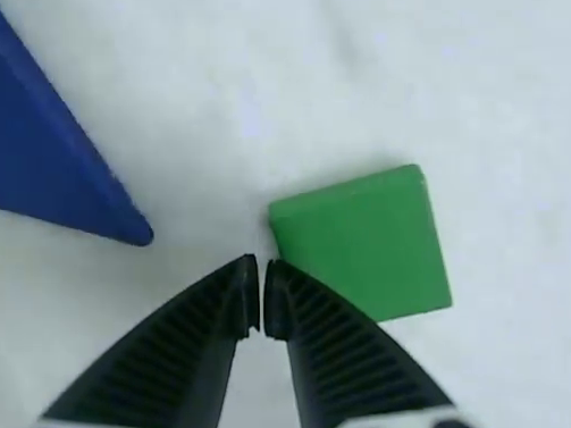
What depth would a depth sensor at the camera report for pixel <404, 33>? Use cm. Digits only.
10.5

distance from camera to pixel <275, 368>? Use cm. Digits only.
13.9

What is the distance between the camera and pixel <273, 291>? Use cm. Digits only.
11.6

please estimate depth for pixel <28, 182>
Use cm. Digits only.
11.6

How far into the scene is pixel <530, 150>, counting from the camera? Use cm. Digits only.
11.2

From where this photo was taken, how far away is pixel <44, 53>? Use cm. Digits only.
11.2

